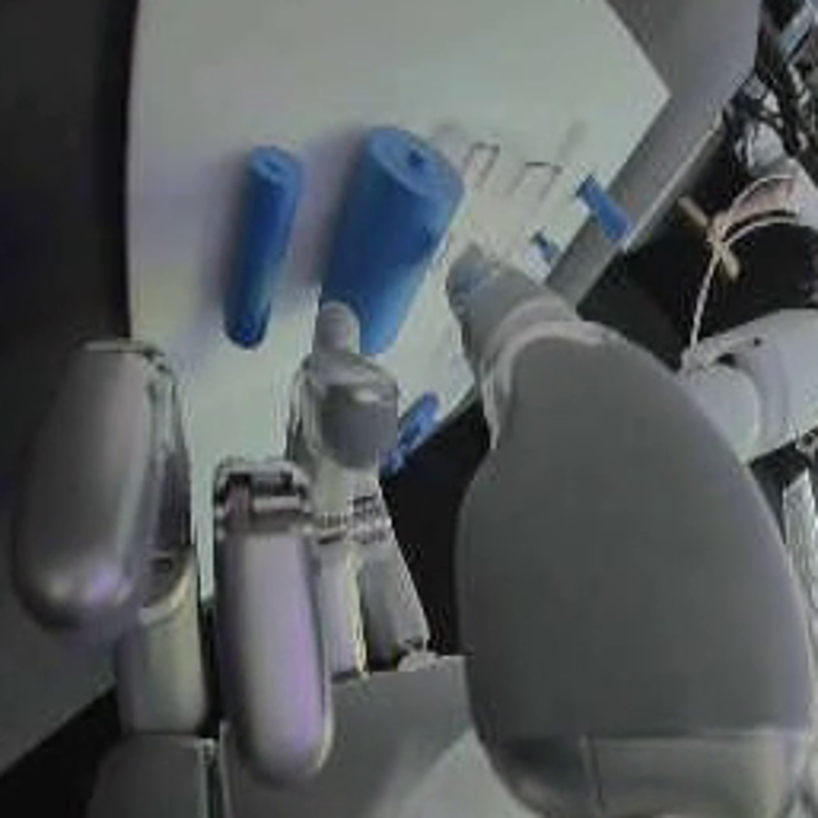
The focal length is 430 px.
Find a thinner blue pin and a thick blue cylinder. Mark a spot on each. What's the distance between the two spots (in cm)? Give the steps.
Thinner blue pin: pixel (259, 246), depth ~ 10.1 cm
Thick blue cylinder: pixel (393, 233), depth ~ 12.3 cm
Gap across the image ~ 3.3 cm
Depth gap = 12.3 - 10.1 = 2.2 cm
Total distance = sqrt(gap across the image**2 + depth gap**2) = sqrt(3.3**2 + 2.2**2) = 4.0 cm
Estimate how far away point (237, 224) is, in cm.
10.8
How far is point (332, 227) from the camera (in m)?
0.14
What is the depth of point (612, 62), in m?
0.19
